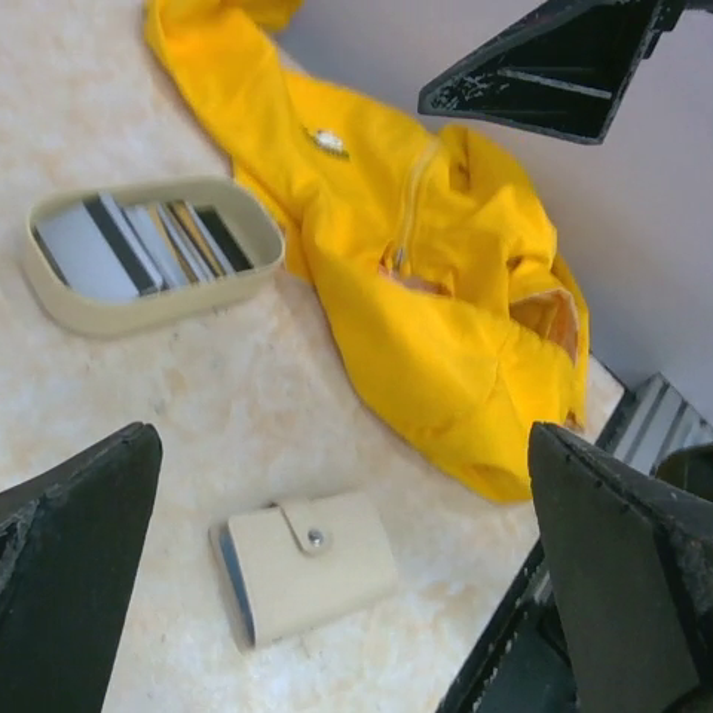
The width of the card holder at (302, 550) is 4.3 inches.
